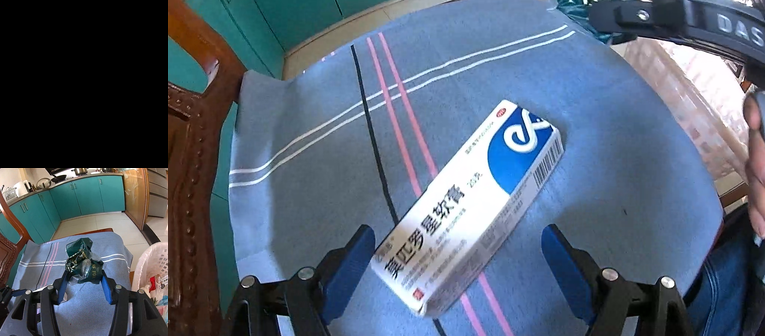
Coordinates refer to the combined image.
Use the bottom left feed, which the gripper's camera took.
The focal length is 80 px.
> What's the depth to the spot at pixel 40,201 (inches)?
About 32.4 inches
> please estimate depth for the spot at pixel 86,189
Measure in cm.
About 100.9 centimeters
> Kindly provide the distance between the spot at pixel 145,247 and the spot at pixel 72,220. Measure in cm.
About 127.5 centimeters
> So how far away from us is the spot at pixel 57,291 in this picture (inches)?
About 2.8 inches
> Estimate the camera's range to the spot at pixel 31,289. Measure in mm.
About 205 millimeters
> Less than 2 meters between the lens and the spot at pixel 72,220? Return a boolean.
True
